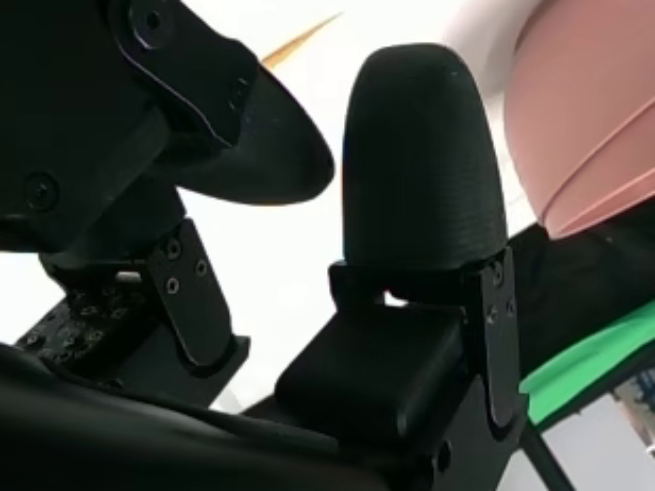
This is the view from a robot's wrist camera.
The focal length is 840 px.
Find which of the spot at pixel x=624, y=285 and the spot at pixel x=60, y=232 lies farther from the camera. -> The spot at pixel x=624, y=285
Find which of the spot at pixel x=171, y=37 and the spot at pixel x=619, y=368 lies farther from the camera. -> The spot at pixel x=619, y=368
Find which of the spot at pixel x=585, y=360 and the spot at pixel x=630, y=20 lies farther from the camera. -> The spot at pixel x=585, y=360
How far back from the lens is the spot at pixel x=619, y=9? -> About 0.257 m
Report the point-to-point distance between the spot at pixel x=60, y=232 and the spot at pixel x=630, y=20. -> About 0.216 m
